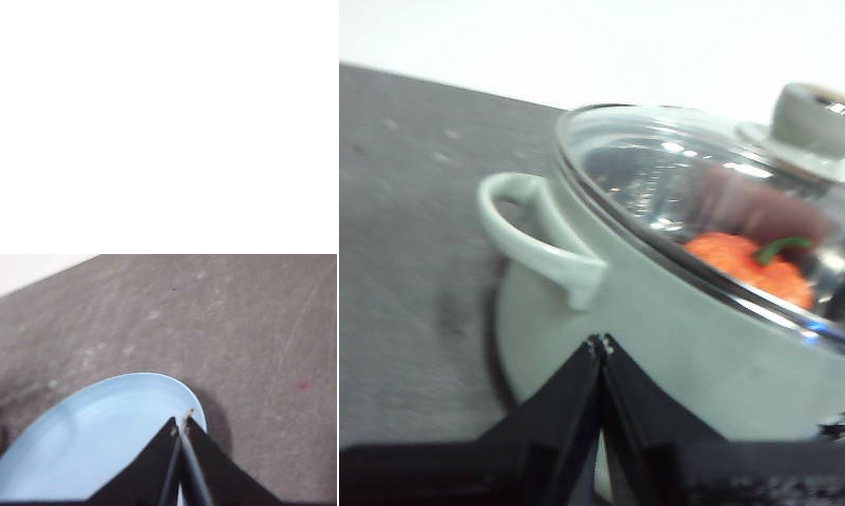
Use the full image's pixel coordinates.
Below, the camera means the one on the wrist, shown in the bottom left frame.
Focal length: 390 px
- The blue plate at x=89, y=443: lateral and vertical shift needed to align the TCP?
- left 79 mm, down 124 mm
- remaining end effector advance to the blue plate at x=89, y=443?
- 170 mm
